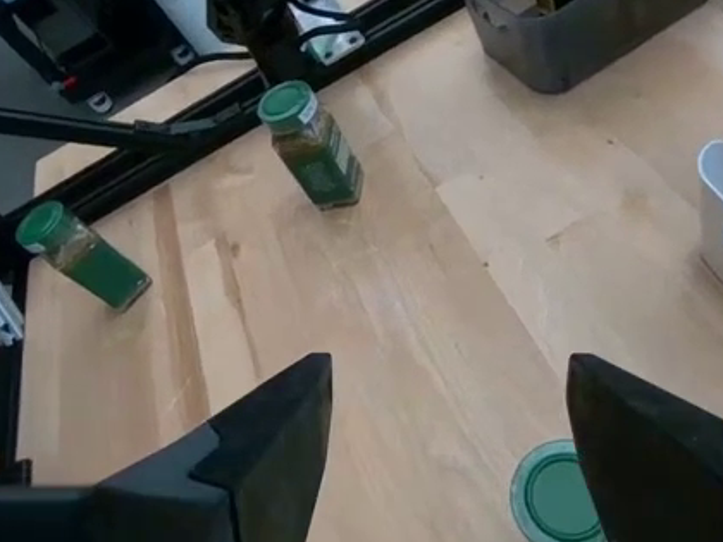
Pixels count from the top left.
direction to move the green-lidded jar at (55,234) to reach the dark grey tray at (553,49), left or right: right
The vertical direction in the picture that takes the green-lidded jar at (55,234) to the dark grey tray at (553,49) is up.
